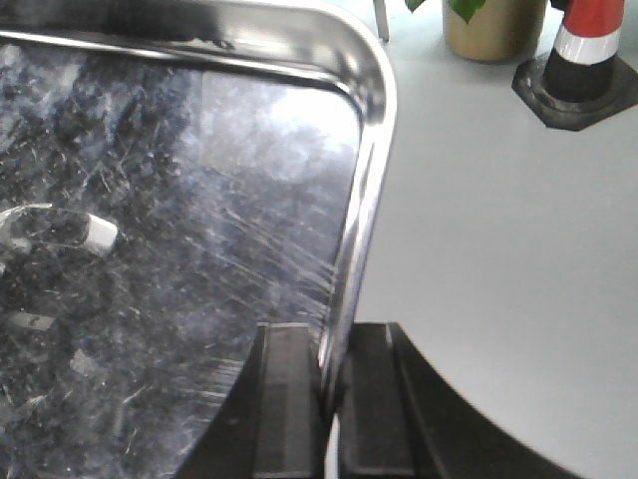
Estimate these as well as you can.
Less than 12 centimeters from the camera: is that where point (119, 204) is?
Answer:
No
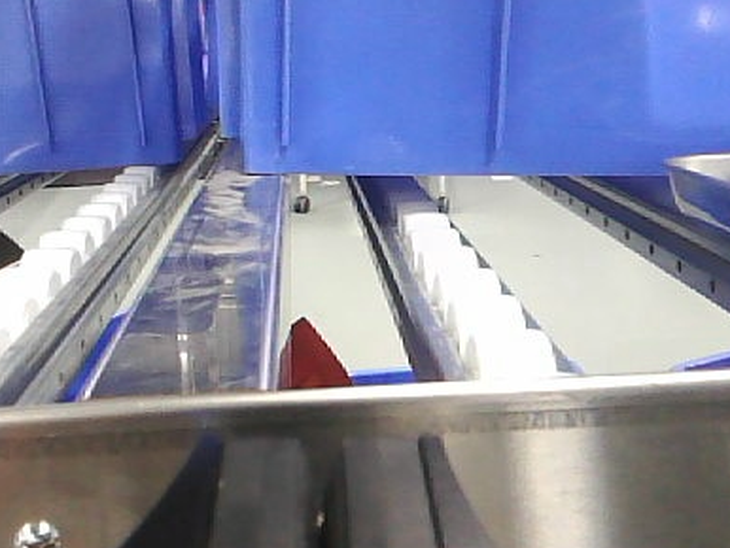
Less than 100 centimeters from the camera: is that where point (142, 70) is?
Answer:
Yes
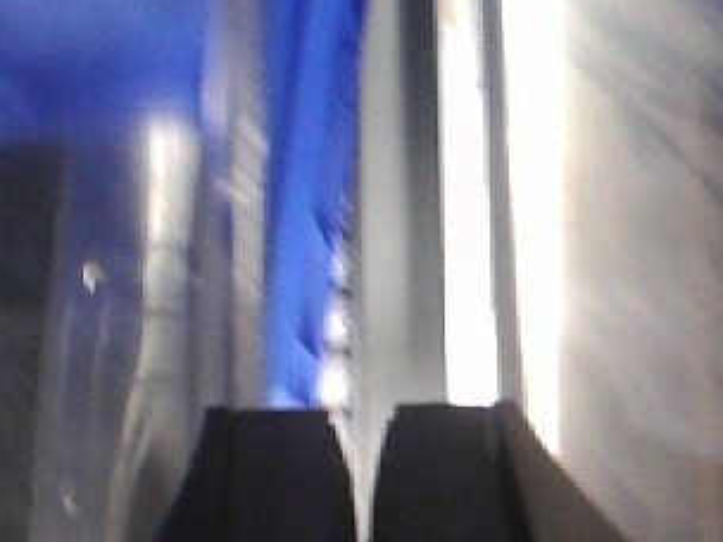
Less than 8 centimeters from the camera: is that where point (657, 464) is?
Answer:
No
